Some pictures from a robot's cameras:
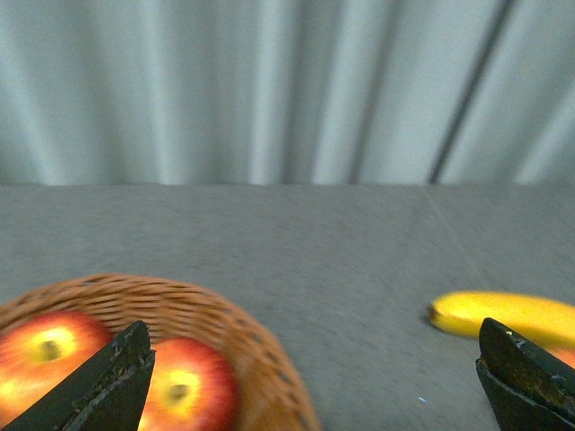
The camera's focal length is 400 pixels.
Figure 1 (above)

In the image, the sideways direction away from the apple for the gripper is right.
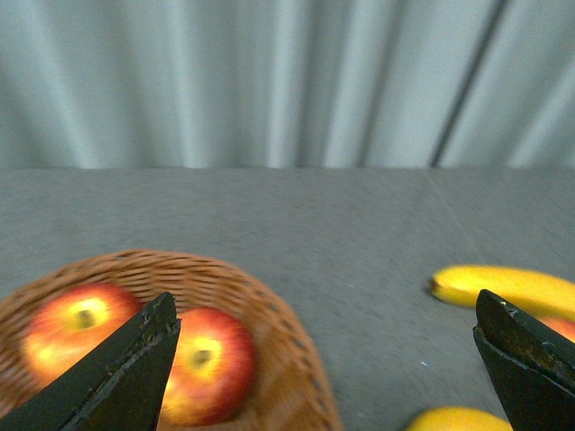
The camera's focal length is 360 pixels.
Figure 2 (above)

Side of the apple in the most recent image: left.
